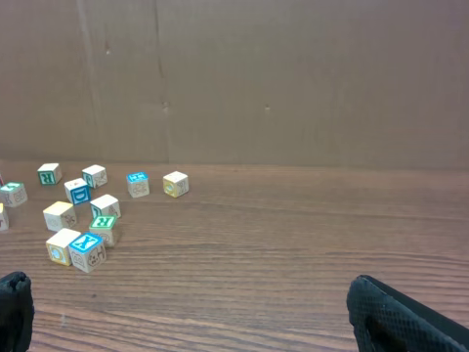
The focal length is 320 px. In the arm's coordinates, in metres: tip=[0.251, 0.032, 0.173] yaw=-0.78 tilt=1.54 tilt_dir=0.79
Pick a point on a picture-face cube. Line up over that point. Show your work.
Picture-face cube: pixel (88, 254)
Spot straight below the gripper: below the picture
Error right in the picture ≈ -0.132 m
Error up in the picture ≈ 0.214 m
Picture right, in the arm's axes = (cos(yaw), sin(yaw)) = (cos(-0.78), sin(-0.78)) = (0.711, -0.703)
Picture up, in the arm's axes = (-sin(yaw), cos(yaw)) = (0.703, 0.711)
Move = error right × picture right + error up × picture up = -0.132 × (0.711, -0.703) + 0.214 × (0.703, 0.711) = (0.057, 0.245) m
Target = tip + move = (0.251, 0.032) + (0.057, 0.245) = (0.308, 0.277) m
Distance to move = √(0.057² + 0.245²) = 0.252 m
Lined up to begin with (within 0.02 m)? 0.252 ≥ 0.02, so no
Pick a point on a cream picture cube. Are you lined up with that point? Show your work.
Cream picture cube: pixel (60, 215)
Spot straight below the gripper: below the picture
Error right in the picture ≈ -0.198 m
Error up in the picture ≈ 0.294 m
Picture right, in the arm's axes = (cos(yaw), sin(yaw)) = (cos(-0.78), sin(-0.78)) = (0.711, -0.703)
Picture up, in the arm's axes = (-sin(yaw), cos(yaw)) = (0.703, 0.711)
Move = error right × picture right + error up × picture up = -0.198 × (0.711, -0.703) + 0.294 × (0.703, 0.711) = (0.066, 0.348) m
Target = tip + move = (0.251, 0.032) + (0.066, 0.348) = (0.317, 0.380) m
Distance to move = √(0.066² + 0.348²) = 0.354 m
Lined up (within 0.02 m)? 0.354 ≥ 0.02, so no
